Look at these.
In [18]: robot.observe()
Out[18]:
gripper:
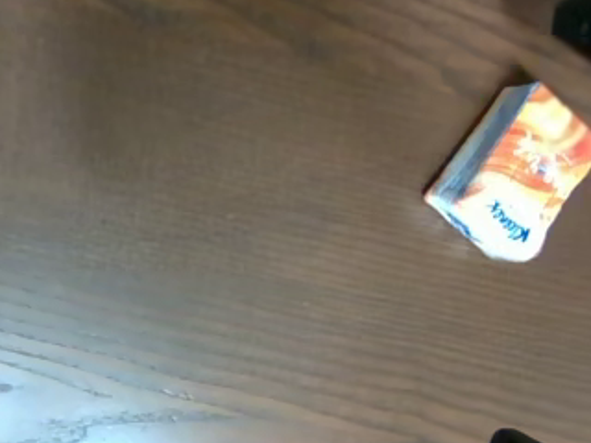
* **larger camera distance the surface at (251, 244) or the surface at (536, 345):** the surface at (536, 345)
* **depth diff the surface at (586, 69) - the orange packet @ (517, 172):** 2.2 in
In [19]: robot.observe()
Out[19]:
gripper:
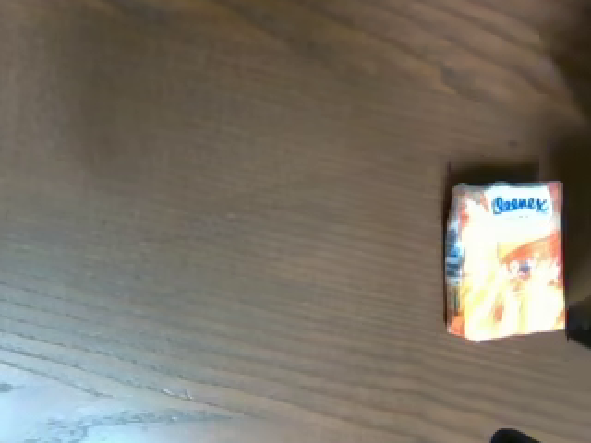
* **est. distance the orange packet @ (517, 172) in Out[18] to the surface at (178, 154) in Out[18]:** 6.2 in
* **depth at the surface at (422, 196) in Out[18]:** 12.9 in
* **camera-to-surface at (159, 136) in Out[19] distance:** 11.0 in
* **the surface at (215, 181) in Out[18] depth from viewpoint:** 11.4 in
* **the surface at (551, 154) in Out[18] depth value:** 12.0 in
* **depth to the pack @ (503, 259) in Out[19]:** 12.5 in
